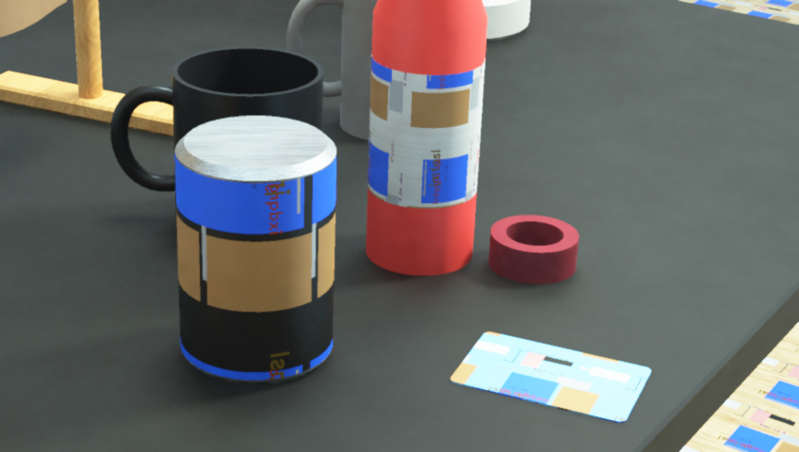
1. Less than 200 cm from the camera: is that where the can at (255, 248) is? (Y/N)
Y
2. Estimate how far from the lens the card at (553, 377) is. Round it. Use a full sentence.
The card at (553, 377) lies at roughly 71 cm from the camera.
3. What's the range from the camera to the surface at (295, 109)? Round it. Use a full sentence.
In camera coordinates, the surface at (295, 109) has a depth of 80 cm.
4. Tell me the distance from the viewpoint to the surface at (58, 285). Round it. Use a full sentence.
The camera is separated from the surface at (58, 285) by 78 cm.
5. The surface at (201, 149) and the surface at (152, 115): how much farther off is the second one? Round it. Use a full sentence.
Relative to the camera, the surface at (152, 115) is deeper than the surface at (201, 149) by 31 cm.
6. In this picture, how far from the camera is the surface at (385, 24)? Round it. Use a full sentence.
The surface at (385, 24) has a depth from the camera of 76 cm.
